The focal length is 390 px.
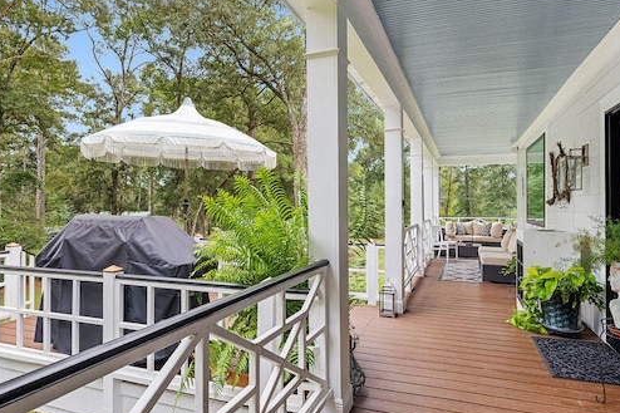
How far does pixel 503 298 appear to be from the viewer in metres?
4.99

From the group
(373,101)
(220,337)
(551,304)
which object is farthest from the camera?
(373,101)

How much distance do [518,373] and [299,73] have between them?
346 inches

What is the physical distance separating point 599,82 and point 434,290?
3192 millimetres

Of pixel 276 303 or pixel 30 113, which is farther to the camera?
pixel 30 113

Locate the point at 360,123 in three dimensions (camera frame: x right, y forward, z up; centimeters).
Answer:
(168, 1269, 271)

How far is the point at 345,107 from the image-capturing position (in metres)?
2.26

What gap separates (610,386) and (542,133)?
14.7ft

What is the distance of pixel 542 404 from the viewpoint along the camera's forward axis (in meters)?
2.27

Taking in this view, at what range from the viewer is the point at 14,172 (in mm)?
8747

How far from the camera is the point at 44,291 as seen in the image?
9.99ft

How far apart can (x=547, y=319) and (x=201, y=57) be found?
1045 cm

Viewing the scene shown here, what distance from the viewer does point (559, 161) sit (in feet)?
15.5

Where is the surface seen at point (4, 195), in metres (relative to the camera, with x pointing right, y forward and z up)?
(-6.66, 8.54, 0.24)

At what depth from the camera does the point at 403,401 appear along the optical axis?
2.36 m

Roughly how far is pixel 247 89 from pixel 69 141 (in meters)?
5.38

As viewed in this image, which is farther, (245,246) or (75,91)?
(75,91)

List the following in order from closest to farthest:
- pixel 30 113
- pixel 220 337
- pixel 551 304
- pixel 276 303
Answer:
pixel 220 337
pixel 276 303
pixel 551 304
pixel 30 113

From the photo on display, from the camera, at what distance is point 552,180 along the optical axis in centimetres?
506

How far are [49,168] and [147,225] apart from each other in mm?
10278

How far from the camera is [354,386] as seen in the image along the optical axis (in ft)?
8.04

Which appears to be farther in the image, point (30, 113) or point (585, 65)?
point (30, 113)

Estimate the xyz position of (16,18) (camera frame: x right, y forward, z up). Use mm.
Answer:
(-6662, 8991, 4277)
